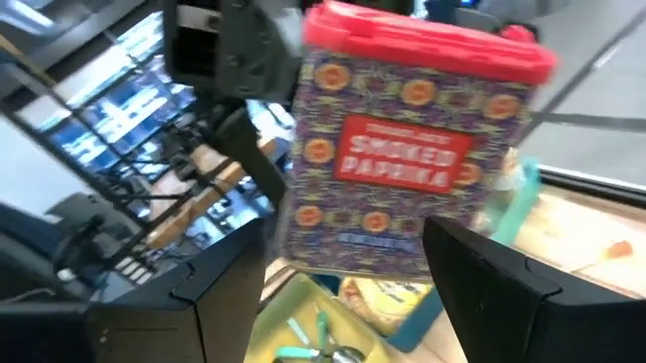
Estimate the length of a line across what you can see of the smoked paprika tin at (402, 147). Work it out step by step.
Physical size ≈ 5.9 cm
Edges: (296, 132), (501, 162)
Apparent size = sqrt((501 - 296)^2 + (162 - 132)^2) = 207 px
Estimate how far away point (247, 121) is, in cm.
53.2
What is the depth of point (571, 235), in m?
0.49
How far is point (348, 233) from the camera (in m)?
0.10
